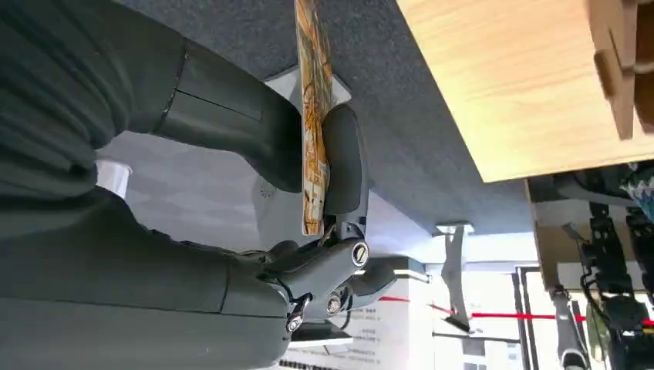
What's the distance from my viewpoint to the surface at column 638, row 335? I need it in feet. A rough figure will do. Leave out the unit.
5
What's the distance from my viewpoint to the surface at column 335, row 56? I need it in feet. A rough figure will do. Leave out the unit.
4
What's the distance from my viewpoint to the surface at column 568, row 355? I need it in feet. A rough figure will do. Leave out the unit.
5
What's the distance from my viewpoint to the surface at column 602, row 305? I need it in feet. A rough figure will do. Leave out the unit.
5
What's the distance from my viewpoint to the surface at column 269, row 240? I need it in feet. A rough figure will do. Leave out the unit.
4
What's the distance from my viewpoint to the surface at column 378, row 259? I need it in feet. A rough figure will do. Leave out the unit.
18
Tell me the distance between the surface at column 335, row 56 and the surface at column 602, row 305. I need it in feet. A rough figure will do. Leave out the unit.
5
